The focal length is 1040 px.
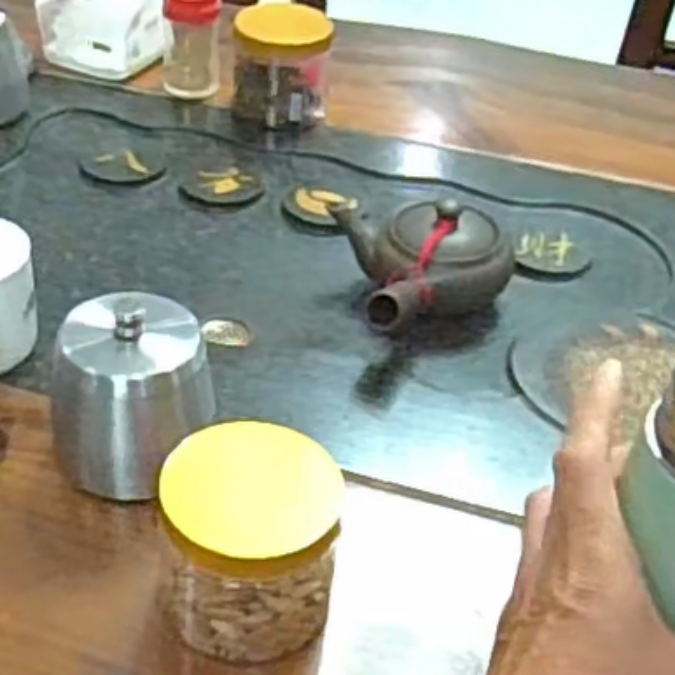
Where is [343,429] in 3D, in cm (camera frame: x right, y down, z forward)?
(0.3, 5.4, 61.6)

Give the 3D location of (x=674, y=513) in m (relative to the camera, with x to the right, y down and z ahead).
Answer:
(0.114, 0.060, 0.362)

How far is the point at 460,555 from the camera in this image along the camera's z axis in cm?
55.6

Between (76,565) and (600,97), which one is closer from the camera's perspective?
(76,565)

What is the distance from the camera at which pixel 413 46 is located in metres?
1.05

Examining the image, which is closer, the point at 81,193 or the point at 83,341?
the point at 83,341

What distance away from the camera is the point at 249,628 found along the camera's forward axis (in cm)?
47.1

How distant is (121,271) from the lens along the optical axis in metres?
0.72

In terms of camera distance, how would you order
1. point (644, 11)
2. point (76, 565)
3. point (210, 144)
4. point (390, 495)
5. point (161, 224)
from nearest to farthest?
point (76, 565), point (390, 495), point (161, 224), point (210, 144), point (644, 11)

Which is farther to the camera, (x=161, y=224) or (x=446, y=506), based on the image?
(x=161, y=224)

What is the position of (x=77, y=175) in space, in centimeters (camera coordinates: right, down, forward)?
(-20.5, -12.8, 81.4)

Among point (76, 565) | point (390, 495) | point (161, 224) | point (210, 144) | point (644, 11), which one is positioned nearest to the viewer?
point (76, 565)

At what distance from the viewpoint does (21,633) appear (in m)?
0.49

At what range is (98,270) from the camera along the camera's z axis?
72.3cm

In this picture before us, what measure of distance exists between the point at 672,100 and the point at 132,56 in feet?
1.64

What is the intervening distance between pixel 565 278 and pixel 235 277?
0.784 ft

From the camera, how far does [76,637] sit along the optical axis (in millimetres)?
489

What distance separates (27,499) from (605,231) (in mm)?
482

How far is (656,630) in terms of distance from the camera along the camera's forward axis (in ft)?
1.18

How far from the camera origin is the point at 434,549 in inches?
21.94

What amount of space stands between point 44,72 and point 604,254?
507 mm

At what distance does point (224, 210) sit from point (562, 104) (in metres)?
0.36

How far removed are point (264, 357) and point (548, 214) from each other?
29.0cm
